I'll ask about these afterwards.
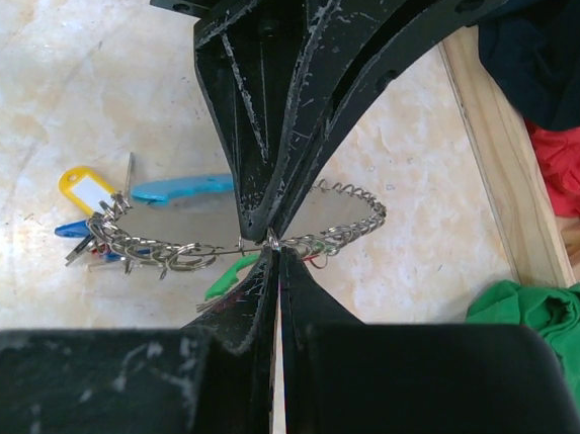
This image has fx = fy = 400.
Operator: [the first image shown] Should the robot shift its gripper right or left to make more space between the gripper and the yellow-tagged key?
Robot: right
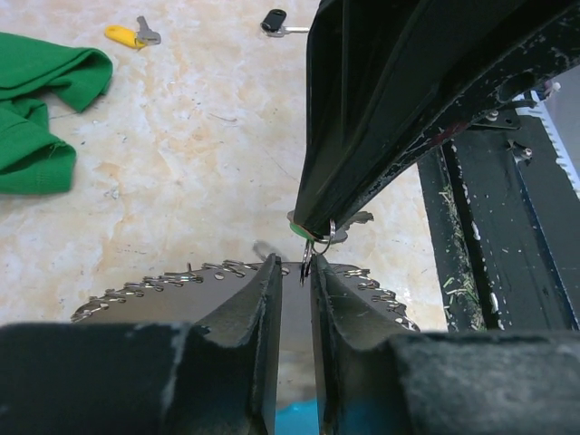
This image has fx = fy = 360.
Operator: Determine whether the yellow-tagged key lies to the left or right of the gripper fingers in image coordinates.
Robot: left
